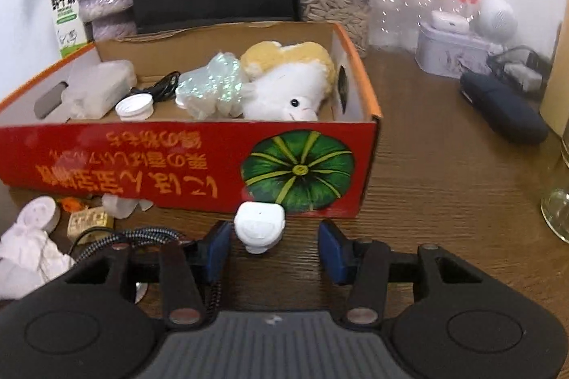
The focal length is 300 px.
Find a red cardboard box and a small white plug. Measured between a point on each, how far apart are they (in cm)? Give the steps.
Red cardboard box: at (153, 164), depth ≈ 16.2 cm
Small white plug: at (259, 227), depth ≈ 14.6 cm
Gap in the image plane ≈ 6.9 cm
Depth gap = 16.2 - 14.6 = 1.6 cm
Distance = sqrt(gap in the image plane^2 + depth gap^2) = sqrt(6.9^2 + 1.6^2) = 7.1 cm
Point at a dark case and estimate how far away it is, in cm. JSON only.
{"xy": [501, 113], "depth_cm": 24.4}
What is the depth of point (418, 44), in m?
0.40
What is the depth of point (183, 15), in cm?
40.6
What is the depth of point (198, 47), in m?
0.34
